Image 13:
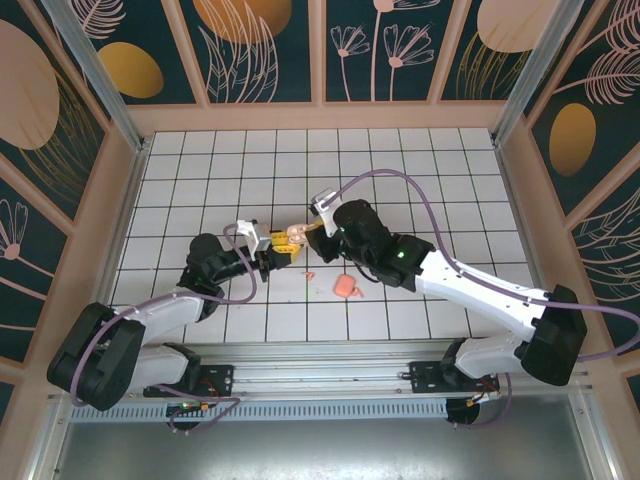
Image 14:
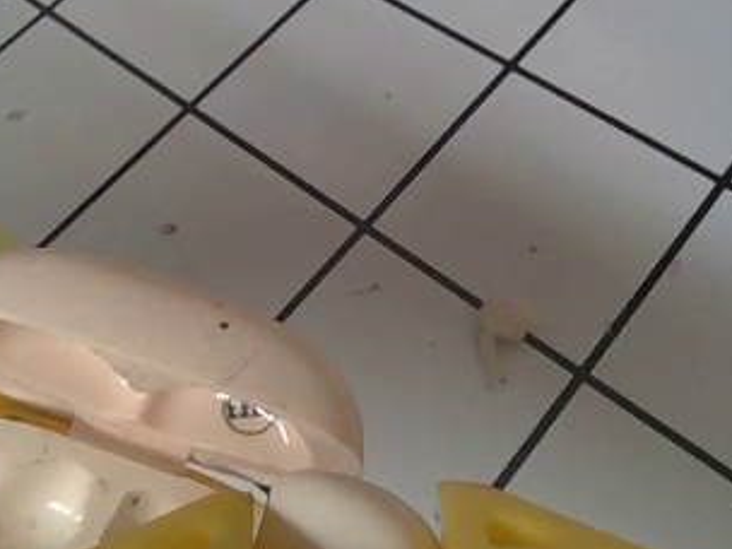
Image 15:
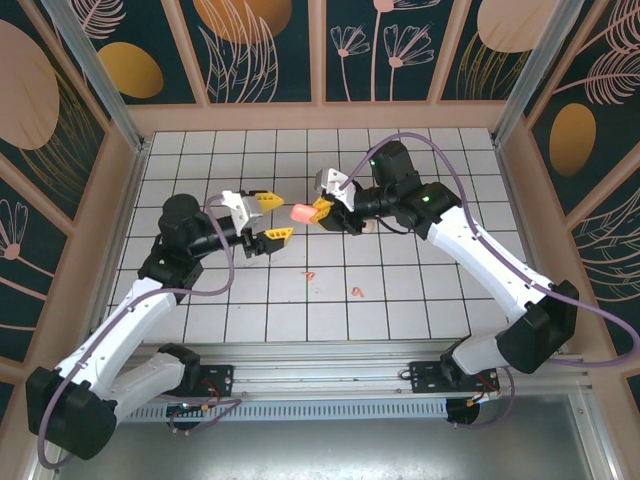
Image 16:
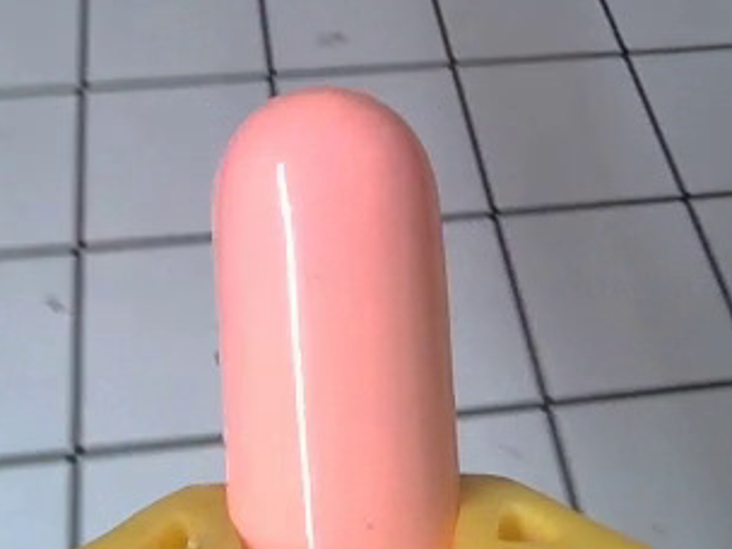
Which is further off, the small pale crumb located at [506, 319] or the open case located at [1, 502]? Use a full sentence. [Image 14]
Checking the small pale crumb located at [506, 319] against the open case located at [1, 502], the farther from the camera turns out to be the small pale crumb.
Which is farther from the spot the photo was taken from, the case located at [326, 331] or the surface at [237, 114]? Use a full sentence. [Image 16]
Given the case located at [326, 331] and the surface at [237, 114], the farther one from the lens is the surface at [237, 114].
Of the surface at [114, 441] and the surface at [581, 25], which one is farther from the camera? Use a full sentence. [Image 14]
Ranking the surface at [581, 25] and the surface at [114, 441] by depth, the farther comes out as the surface at [581, 25].
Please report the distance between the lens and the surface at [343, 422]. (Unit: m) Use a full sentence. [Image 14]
From the lens, the surface at [343, 422] is about 0.107 m away.
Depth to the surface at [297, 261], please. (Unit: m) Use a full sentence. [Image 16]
The surface at [297, 261] has a depth from the camera of 0.081 m.
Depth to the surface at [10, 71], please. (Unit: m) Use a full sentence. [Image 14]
In camera coordinates, the surface at [10, 71] has a depth of 0.429 m.
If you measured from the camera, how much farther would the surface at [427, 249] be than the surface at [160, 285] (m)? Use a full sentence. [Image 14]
From the viewpoint, the surface at [427, 249] is farther than the surface at [160, 285] by approximately 0.266 m.
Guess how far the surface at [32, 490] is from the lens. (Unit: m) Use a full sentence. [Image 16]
In camera coordinates, the surface at [32, 490] has a depth of 0.383 m.
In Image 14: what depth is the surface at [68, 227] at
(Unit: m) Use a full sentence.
The surface at [68, 227] is at a depth of 0.388 m.
